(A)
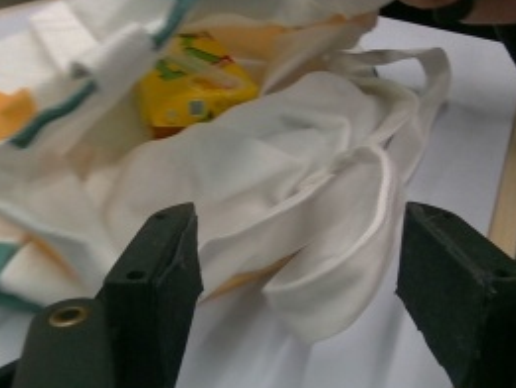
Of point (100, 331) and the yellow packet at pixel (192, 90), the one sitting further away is the yellow packet at pixel (192, 90).
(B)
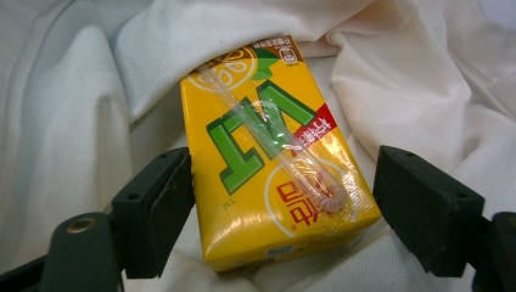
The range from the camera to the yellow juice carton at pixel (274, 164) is 4.0 inches.
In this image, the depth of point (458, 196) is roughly 2.5 inches.
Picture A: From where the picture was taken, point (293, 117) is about 9.5 inches away.
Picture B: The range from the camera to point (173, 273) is 4.3 inches.
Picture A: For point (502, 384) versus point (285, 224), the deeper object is point (285, 224).
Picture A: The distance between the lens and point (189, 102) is 9.8 inches.
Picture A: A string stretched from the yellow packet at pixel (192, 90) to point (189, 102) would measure 0.3 inches.
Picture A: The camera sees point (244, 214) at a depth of 7.7 inches.
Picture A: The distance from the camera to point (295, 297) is 5.8 inches.
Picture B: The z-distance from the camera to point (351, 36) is 6.6 inches.
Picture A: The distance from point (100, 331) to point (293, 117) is 7.6 inches.
